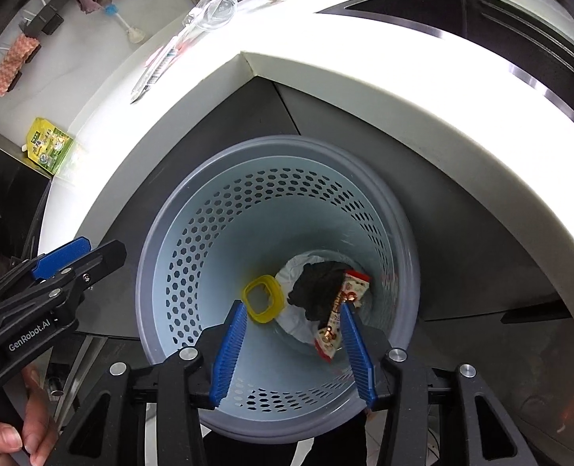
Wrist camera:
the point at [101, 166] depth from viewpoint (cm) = 22.4
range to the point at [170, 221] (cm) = 25.1
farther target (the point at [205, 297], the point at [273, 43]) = point at [205, 297]
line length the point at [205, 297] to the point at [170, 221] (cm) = 11.6
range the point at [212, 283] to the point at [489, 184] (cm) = 32.5
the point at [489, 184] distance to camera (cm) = 8.8
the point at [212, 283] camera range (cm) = 32.4
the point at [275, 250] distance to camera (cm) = 39.0
